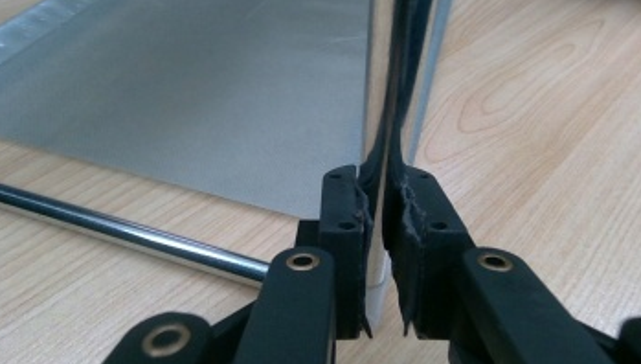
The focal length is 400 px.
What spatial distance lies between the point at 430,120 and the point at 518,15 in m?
0.144

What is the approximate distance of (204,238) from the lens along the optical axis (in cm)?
16.5

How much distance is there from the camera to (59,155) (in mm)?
196

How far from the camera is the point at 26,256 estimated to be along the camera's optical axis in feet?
0.527

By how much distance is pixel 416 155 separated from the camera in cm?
19.1

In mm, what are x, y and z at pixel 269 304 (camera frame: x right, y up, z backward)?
(-8, -19, -62)

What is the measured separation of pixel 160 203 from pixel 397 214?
0.395 ft

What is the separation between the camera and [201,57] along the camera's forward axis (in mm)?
248

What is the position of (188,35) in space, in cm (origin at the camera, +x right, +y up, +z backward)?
(-8.7, 9.7, -26.5)

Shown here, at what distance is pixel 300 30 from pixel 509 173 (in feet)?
0.539

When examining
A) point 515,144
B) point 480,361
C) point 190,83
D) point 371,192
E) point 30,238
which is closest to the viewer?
point 480,361

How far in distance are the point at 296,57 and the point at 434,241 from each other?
198mm

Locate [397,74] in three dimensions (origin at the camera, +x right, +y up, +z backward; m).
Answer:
(0.014, 0.020, -0.072)

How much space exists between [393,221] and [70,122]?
0.192 m

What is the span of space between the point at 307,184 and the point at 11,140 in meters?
0.151

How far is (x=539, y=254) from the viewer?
0.157 m

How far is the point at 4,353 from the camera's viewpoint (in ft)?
0.449

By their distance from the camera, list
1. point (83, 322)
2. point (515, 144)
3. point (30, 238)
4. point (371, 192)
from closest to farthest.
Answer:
point (371, 192)
point (83, 322)
point (30, 238)
point (515, 144)

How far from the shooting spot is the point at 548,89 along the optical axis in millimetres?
226

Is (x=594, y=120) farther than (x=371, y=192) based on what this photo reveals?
Yes

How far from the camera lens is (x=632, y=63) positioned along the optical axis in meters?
0.242

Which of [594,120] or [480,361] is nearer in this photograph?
[480,361]

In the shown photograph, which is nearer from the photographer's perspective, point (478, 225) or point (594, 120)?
point (478, 225)
